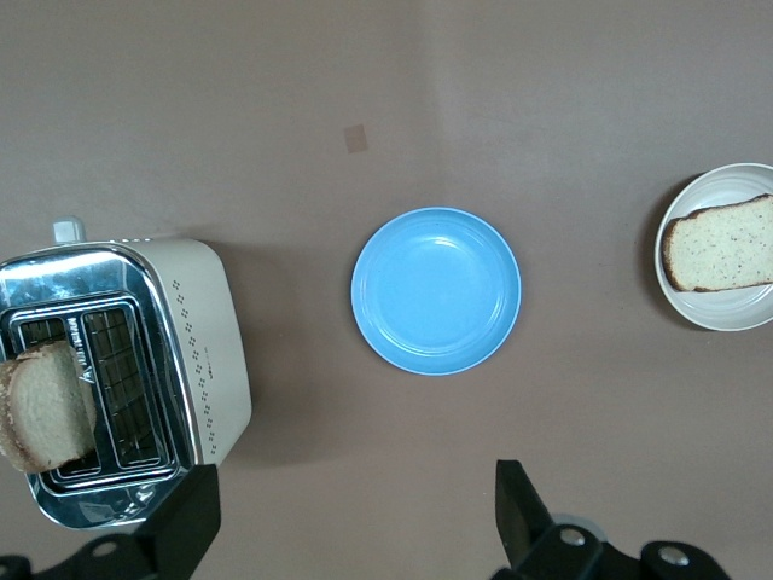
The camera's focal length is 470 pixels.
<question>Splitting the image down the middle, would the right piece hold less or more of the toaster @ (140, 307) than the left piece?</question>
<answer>less</answer>
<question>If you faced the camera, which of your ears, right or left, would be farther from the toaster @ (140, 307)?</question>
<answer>left</answer>
